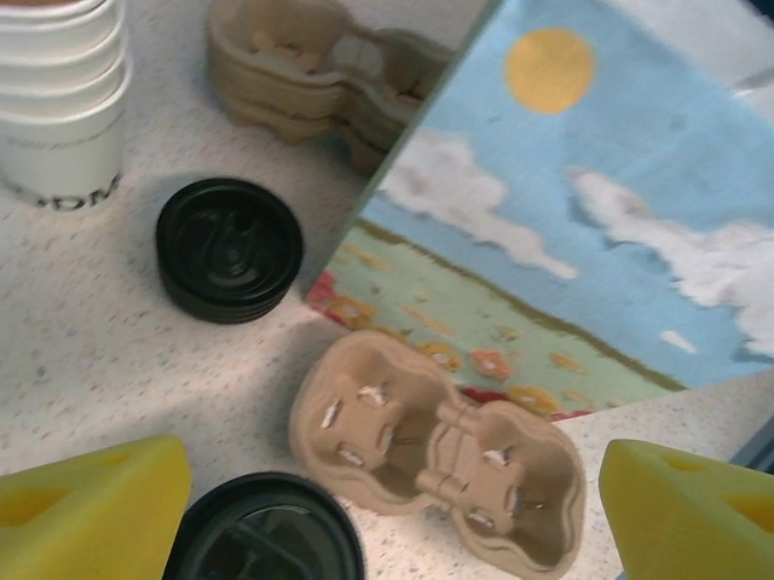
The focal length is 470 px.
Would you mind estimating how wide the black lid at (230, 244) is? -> Approx. 86mm
